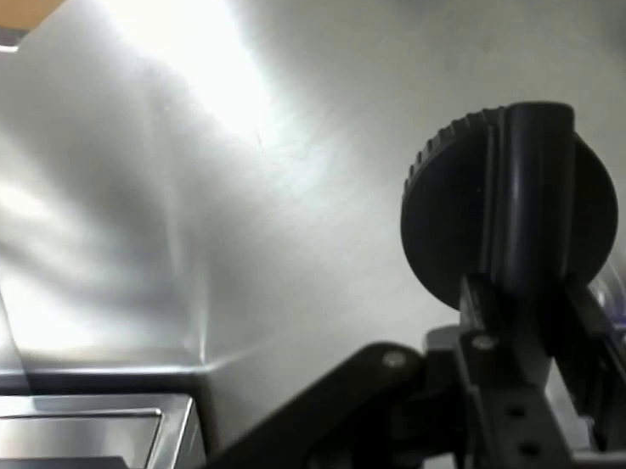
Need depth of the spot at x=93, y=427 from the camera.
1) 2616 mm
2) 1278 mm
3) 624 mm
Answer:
3) 624 mm
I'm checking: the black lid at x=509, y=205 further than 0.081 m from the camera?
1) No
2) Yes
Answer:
2) Yes
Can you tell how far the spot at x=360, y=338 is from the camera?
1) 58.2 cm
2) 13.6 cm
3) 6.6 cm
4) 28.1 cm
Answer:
1) 58.2 cm
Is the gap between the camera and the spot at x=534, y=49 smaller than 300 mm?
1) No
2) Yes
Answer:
1) No
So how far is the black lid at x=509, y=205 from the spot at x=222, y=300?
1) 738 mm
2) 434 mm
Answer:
2) 434 mm
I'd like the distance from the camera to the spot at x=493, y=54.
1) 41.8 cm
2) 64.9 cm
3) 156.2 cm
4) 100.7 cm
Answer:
1) 41.8 cm
